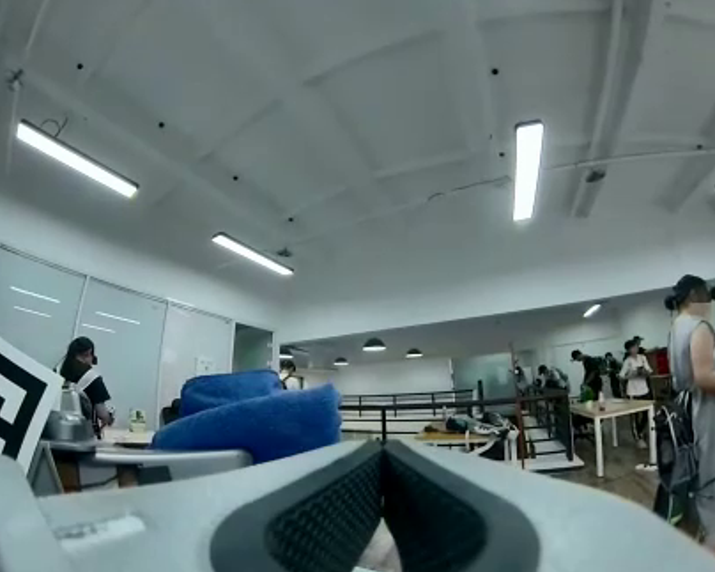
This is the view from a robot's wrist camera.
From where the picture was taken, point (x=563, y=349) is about 4.72 m away.
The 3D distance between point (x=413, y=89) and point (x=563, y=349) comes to 5.70 m.
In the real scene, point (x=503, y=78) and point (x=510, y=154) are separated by 0.92 m, point to point.
